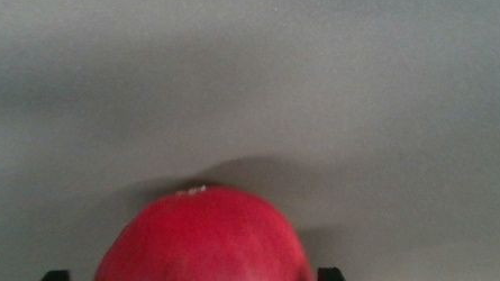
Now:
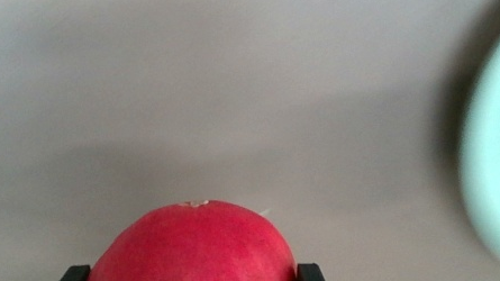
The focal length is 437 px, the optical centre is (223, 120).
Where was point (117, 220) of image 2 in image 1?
out of view
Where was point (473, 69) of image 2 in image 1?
out of view
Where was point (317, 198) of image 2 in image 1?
out of view
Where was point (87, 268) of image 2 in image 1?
on the gripper
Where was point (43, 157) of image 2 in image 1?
out of view
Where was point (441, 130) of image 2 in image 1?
out of view
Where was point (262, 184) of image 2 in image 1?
out of view
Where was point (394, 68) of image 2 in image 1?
out of view
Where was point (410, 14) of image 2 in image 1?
out of view
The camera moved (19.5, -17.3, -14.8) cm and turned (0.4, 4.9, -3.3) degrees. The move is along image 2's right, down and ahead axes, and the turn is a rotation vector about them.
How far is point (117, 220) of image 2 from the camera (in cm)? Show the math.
In image 1: out of view, so can't triangulate
Depth ≈ 28.2 cm
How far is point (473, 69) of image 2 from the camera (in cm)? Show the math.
In image 1: out of view, so can't triangulate
Depth ≈ 25.3 cm
